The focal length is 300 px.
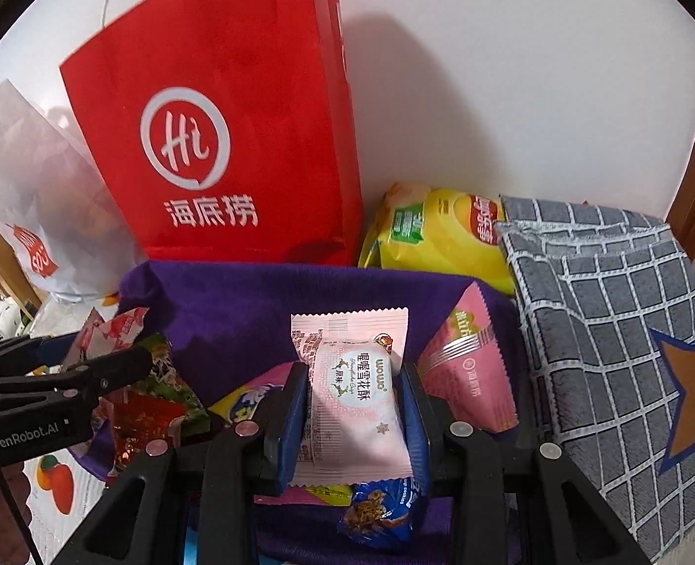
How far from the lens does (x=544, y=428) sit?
15.5cm

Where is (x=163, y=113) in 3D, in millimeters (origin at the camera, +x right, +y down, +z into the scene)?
(-129, -119, 159)

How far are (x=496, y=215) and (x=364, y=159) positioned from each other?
0.474 ft

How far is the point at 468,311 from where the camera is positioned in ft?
0.492

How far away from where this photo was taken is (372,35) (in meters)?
0.205

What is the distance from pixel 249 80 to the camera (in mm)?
141

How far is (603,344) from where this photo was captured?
17.2cm

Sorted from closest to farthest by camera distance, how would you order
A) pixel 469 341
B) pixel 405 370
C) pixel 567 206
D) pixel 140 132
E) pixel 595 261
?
pixel 405 370 < pixel 469 341 < pixel 140 132 < pixel 595 261 < pixel 567 206

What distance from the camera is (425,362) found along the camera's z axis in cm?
15.1

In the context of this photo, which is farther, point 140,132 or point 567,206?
point 567,206

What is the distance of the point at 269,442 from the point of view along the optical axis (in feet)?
0.230

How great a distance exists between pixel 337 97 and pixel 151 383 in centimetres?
22.5

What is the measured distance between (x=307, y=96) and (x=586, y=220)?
0.265 metres

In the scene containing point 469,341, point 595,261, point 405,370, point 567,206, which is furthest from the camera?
point 567,206

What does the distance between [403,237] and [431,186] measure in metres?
0.102

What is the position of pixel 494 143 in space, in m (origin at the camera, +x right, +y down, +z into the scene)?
(0.149, -0.144, 0.262)

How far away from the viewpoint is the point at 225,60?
131mm

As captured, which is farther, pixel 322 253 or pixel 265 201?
pixel 322 253

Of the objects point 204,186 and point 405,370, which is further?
point 204,186

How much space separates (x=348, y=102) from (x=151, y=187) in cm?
17.7

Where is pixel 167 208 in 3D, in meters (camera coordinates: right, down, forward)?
(-0.157, -0.066, 0.227)

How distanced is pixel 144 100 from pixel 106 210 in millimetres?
165

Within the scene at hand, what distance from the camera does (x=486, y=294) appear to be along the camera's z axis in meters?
0.211
